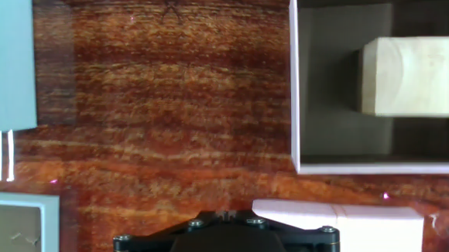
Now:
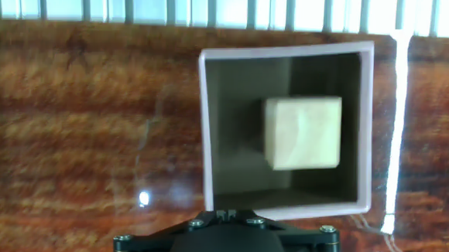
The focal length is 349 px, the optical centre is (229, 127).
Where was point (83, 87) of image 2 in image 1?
[175, 38]
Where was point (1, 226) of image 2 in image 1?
[93, 169]
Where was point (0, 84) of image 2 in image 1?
[102, 34]
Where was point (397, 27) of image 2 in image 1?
out of view
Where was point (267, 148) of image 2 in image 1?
[364, 99]
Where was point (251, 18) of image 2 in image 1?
out of view
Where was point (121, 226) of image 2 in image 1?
[204, 180]
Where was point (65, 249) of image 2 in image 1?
[149, 198]
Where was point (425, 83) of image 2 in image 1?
out of view
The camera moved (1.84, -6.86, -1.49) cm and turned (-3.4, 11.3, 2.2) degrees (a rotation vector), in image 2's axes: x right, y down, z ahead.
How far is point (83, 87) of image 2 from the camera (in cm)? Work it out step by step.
Same point in image 1: (175, 38)
Lens distortion: small
With the camera's turn undone = (175, 38) rotated by (3.4, -11.3, -2.2) degrees = (96, 14)
Shift in y = 14 − 87 = -73 px
Pixels from centre = 14 − 127 = -113 px
Depth = (focal length × move down − pixels from centre × move ahead) / shift = (349 × (-6.86) − (-113) × (-1.49)) / (-73) = (-2394.14 − 168.37) / (-73) = -2562.51 / (-73) = 35.1 cm
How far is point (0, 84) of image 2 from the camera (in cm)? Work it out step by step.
Same point in image 1: (102, 34)
Lens distortion: small
With the camera's turn undone = (102, 34) rotated by (3.4, -11.3, -2.2) degrees = (9, 8)
Shift in y = 8 − 84 = -76 px
Pixels from centre = 8 − 127 = -119 px
Depth = (focal length × move down − pixels from centre × move ahead) / shift = (349 × (-6.86) − (-119) × (-1.49)) / (-76) = (-2394.14 − 177.31) / (-76) = -2571.45 / (-76) = 33.8 cm
